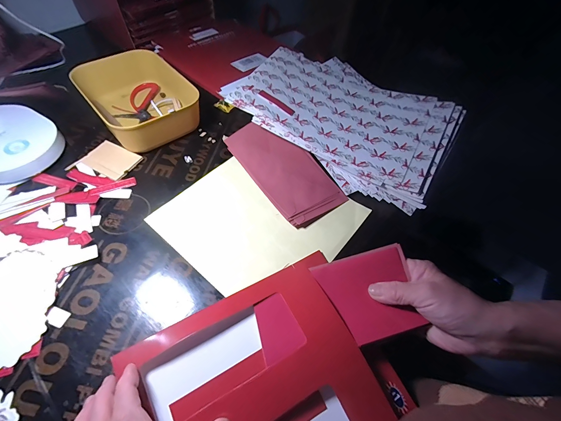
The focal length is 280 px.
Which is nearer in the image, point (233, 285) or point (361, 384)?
point (361, 384)

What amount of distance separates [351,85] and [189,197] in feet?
1.099

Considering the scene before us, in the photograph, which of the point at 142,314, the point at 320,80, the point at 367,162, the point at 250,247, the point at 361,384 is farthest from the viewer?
the point at 320,80

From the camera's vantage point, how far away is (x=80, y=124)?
0.448 metres

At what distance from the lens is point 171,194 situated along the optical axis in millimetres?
380

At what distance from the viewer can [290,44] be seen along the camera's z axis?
1.168 metres

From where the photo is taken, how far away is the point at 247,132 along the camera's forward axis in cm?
42.1

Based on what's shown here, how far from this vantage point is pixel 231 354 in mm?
272

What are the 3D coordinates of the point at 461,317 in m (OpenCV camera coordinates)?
(0.168, 0.100, 0.256)

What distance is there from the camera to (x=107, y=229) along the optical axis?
343mm

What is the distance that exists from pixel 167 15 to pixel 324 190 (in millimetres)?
510

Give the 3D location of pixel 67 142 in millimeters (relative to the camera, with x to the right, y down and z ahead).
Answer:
(-327, -104, 423)

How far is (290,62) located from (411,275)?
393 millimetres

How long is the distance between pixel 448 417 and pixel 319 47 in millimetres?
1246

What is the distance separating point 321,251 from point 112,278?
9.58 inches

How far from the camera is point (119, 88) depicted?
0.493m

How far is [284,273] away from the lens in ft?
1.015

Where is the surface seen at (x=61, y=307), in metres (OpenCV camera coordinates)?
(-0.228, 0.101, 0.286)

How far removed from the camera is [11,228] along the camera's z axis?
32.7 cm

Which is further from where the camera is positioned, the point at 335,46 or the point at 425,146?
the point at 335,46

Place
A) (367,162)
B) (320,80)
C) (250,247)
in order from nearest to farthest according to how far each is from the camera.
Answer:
(250,247), (367,162), (320,80)

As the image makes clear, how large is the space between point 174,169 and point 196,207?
0.078 m

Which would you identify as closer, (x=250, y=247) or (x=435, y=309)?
(x=435, y=309)
